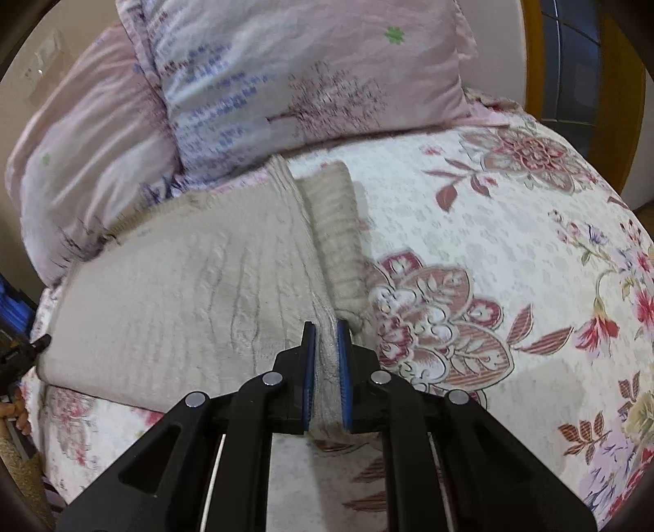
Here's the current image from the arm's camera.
depth at pixel x=211, y=420: 6.1 cm
farther target (the floral bedspread at x=510, y=287, pixel x=234, y=89): pixel x=234, y=89
pixel x=448, y=398 compared to pixel x=334, y=296, nearer: pixel x=448, y=398
distance between pixel x=211, y=420 and the floral bedspread at x=510, y=287: 17.4 cm
